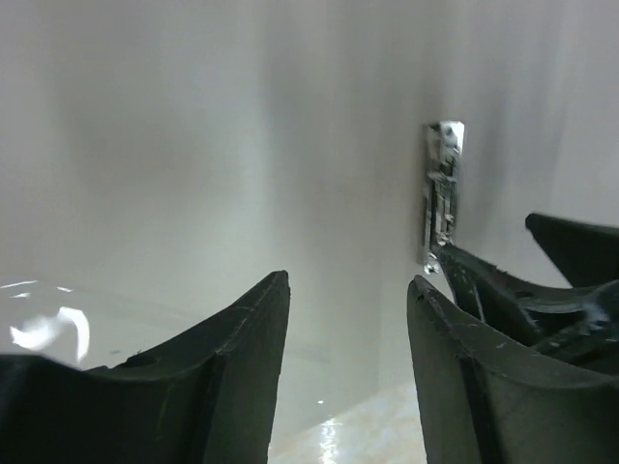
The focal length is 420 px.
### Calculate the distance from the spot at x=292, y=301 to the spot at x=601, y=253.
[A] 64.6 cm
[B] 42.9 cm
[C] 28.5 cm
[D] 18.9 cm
[D]

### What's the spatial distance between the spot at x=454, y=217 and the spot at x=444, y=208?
1.2 cm

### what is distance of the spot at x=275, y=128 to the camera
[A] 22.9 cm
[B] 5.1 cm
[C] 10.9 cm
[A]

